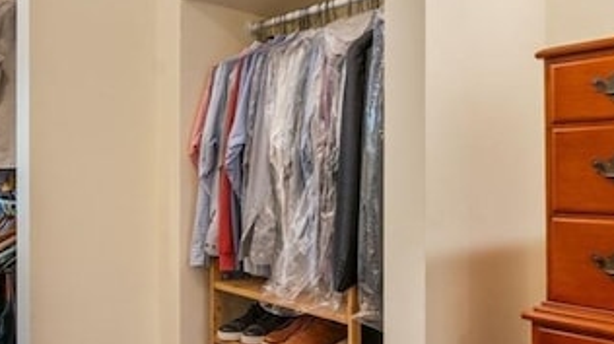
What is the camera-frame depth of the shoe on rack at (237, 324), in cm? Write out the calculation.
Edge pixels: (218, 338), (262, 308)
Real size across the line of sight ≈ 20.6 cm
Apparent size = √((262 - 218)² + (338 - 308)²) = 53 px
Focal length ≈ 550 px
Depth = focal length · real size / apparent size = 550 · 20.6 / 53 = 213.8 cm
